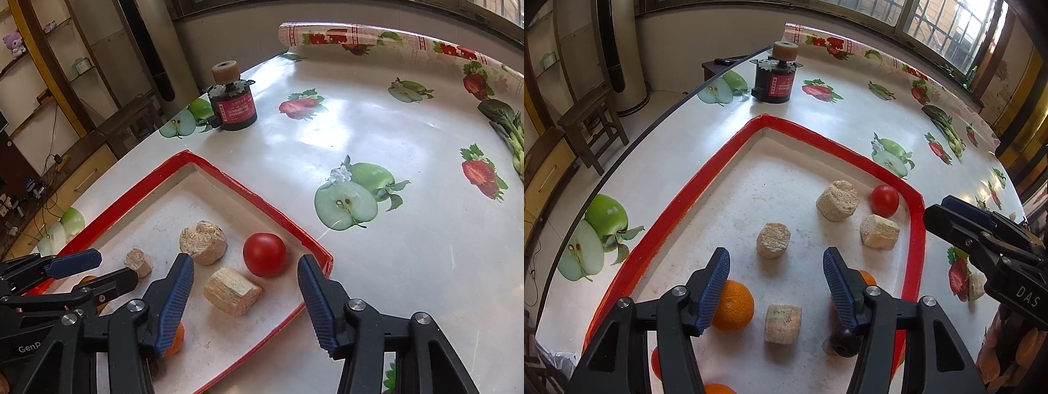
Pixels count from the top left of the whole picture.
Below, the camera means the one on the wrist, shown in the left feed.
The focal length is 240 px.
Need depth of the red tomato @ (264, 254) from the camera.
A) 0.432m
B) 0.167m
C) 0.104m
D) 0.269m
B
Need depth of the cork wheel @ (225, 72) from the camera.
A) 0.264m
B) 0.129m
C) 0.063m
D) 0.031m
A
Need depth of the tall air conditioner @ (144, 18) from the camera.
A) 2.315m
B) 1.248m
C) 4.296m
B
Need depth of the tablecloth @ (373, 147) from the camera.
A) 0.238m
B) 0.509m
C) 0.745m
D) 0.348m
A
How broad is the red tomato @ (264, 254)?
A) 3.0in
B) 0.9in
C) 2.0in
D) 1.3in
D
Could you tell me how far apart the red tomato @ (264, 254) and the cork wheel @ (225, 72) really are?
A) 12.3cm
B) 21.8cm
B
